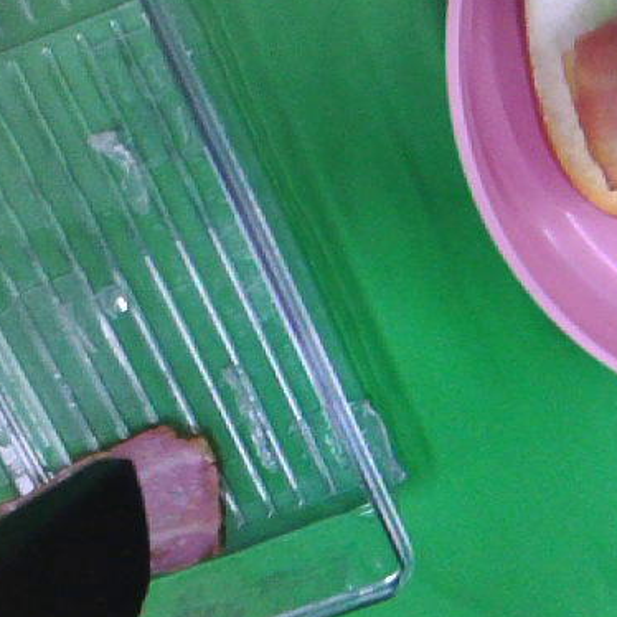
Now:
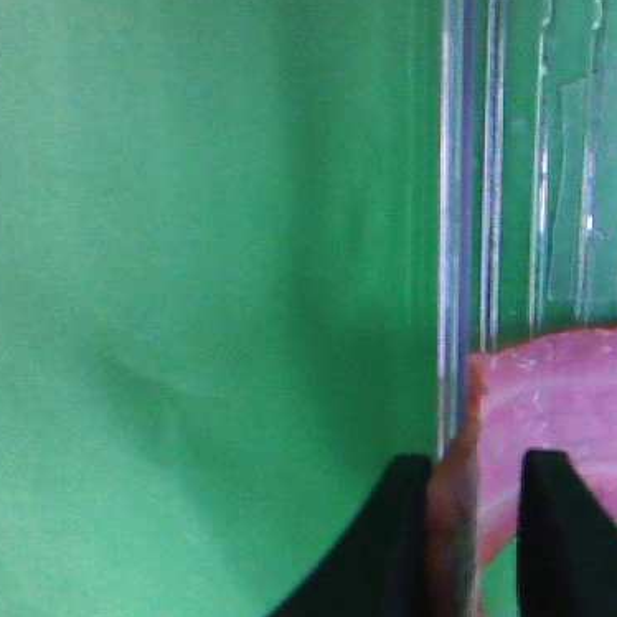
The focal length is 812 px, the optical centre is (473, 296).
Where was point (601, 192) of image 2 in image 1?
[63, 367]
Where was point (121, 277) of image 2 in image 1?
out of view
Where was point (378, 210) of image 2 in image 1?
out of view
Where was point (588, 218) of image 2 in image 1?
[64, 386]
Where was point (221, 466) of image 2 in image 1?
out of view
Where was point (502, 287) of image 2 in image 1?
[32, 446]
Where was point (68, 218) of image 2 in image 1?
out of view
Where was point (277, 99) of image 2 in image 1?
out of view
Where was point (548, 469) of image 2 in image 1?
on the gripper
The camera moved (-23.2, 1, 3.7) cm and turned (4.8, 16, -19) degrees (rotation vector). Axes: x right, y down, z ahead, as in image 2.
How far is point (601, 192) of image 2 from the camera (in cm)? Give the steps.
Match in image 1: (63, 367)
Lens distortion: small
With the camera's turn undone = (63, 367) rotated by (-4.8, -16, 19) degrees = (-291, 246)
Parallax in x = -291 − 601 = -892 px
Pixels from centre = -291 − 473 = -764 px
Depth = (focal length × move right − pixels from centre × move ahead) ÷ parallax = (812 × (-23.2) − (-764) × 3.7) ÷ (-892) = (-18838.4 − (-2826.8)) ÷ (-892) = -16011.6 ÷ (-892) = 18.0 cm
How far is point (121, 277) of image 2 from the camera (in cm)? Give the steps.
Match in image 1: out of view, so can't triangulate
Depth ≈ 16.3 cm
